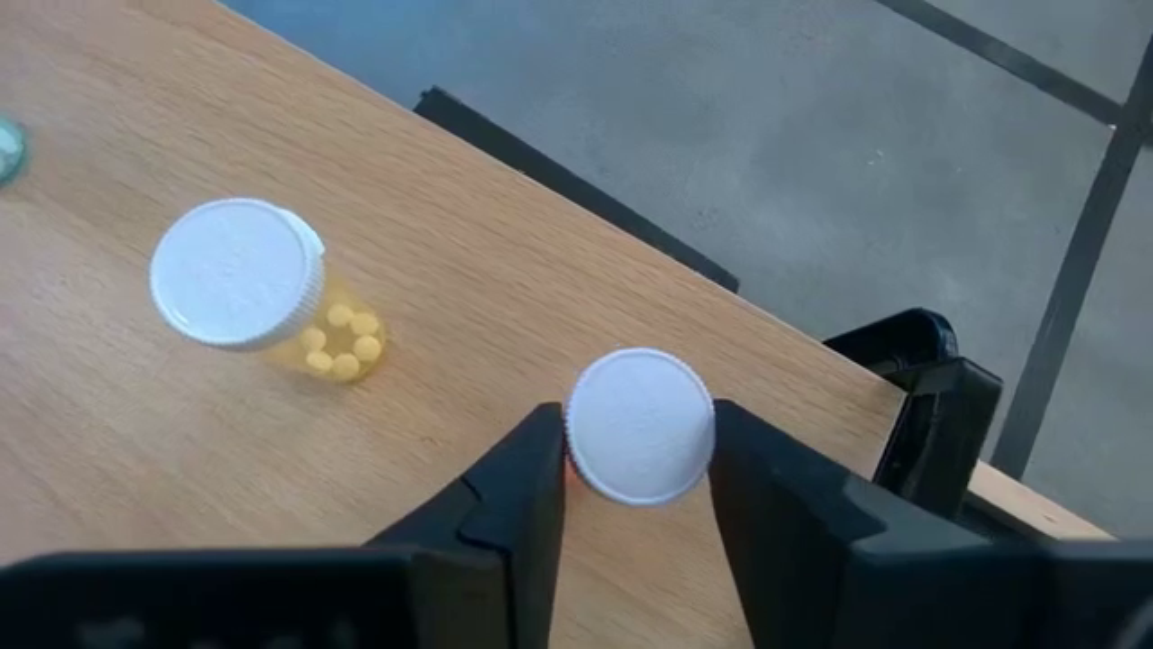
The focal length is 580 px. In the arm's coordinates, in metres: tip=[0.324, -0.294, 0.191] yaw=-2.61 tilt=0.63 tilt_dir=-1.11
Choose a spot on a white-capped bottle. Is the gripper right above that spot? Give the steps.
White-capped bottle: at (636, 426)
Where the gripper would land: (643, 425)
Error right in the picture: about -0.003 m
Error up in the picture: about -0.002 m
Picture right, in the arm's axes = (cos(yaw), sin(yaw)) = (cos(-2.61), sin(-2.61)) = (-0.862, -0.507)
Picture up, in the arm's axes = (-sin(yaw), cos(yaw)) = (0.507, -0.862)
Move = error right * picture right + error up * picture up = -0.003 * (-0.862, -0.507) + (-0.002) * (0.507, -0.862) = (0.002, 0.003) m
New position = tip + move = (0.324, -0.294) + (0.002, 0.003) = (0.326, -0.291) m
Length of the move = sqrt(0.002^2 + 0.003^2) = 0.004 m
Lined up (within 0.02 m)? 0.004 < 0.02, so yes
